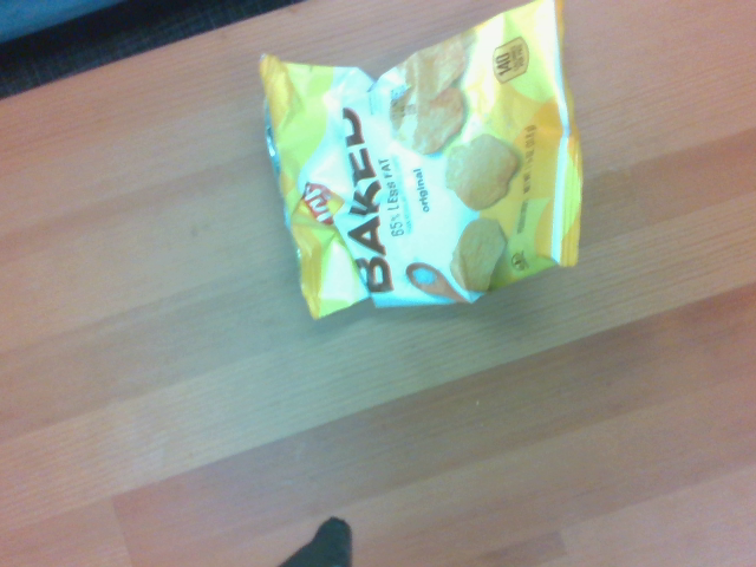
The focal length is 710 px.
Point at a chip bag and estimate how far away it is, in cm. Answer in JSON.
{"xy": [431, 176], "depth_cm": 37.0}
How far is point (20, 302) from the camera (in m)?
0.381
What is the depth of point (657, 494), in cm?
37.2
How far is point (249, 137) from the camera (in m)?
0.385
